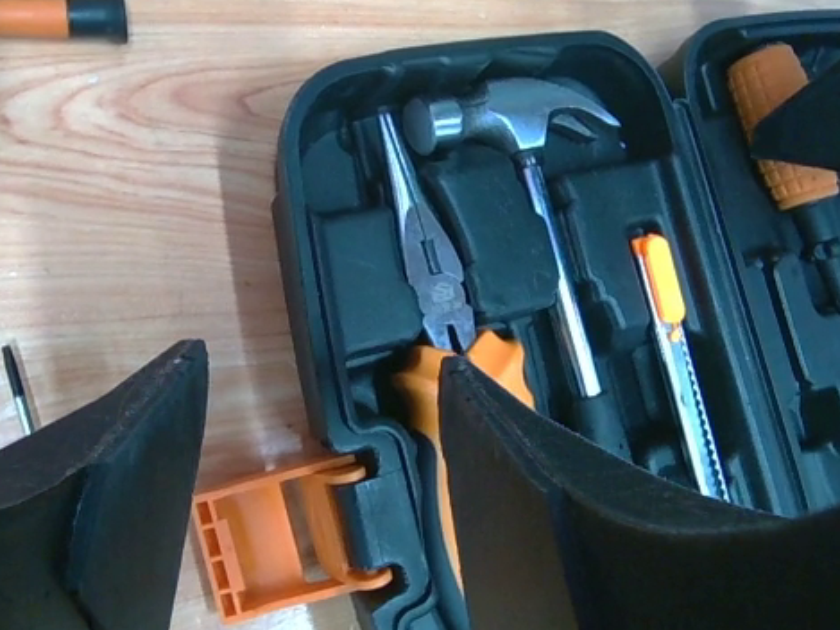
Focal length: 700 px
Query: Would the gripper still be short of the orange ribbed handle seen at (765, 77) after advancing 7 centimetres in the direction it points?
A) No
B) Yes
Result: B
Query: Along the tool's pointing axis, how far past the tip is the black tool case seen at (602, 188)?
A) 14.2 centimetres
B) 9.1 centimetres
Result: B
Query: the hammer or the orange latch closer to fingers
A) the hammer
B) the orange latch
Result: B
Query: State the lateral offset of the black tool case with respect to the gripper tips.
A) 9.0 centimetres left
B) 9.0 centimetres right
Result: B
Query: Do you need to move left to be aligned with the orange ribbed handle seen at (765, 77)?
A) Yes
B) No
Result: B
